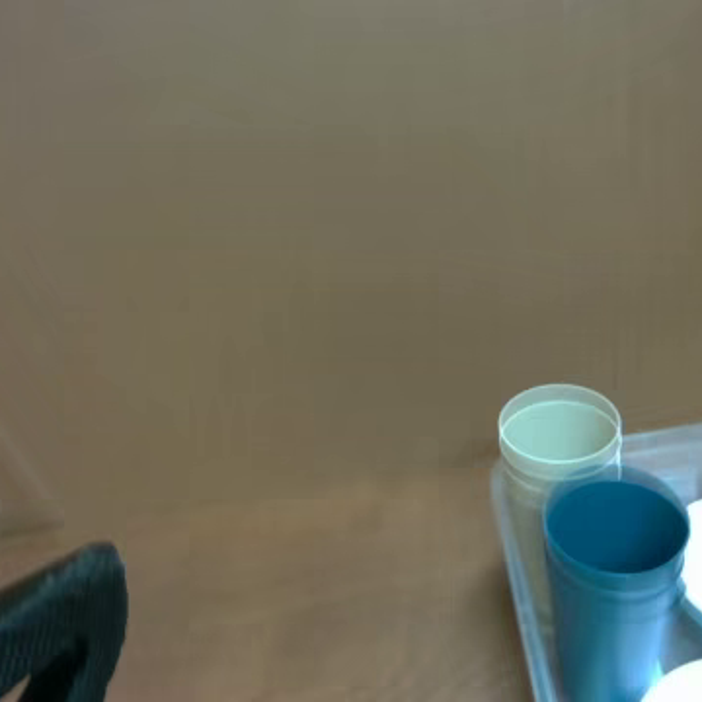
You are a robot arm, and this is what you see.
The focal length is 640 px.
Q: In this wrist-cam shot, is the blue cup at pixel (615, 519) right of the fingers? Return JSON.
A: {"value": true}
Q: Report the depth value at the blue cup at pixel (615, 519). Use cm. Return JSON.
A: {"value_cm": 44.5}
